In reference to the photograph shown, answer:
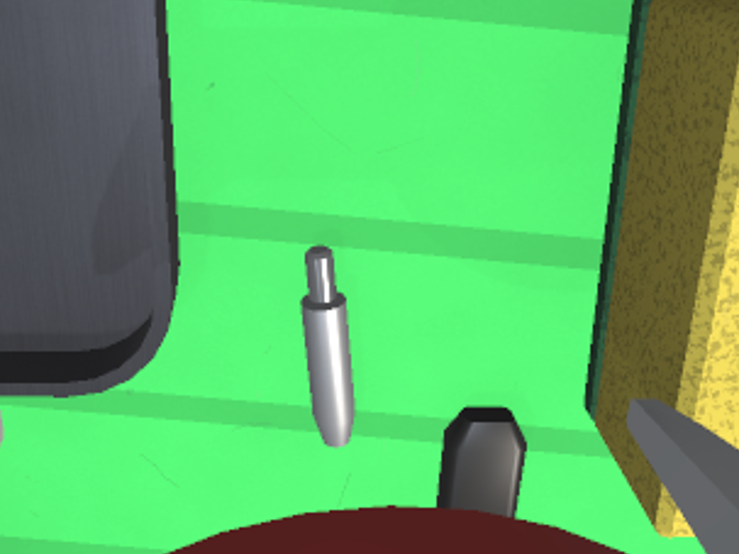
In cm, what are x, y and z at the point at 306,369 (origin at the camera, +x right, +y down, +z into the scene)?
(-1.4, 2.0, 18.0)

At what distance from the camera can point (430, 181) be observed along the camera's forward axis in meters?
0.165

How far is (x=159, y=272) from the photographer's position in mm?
150

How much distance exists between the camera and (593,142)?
165mm

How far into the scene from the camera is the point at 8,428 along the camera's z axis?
7.05 inches

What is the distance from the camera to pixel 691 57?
0.133 m

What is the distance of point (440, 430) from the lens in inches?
7.48

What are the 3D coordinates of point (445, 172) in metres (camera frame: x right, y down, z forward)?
(0.014, -0.020, 0.164)

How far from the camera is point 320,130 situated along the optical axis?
15.8 centimetres

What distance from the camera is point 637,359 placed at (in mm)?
159
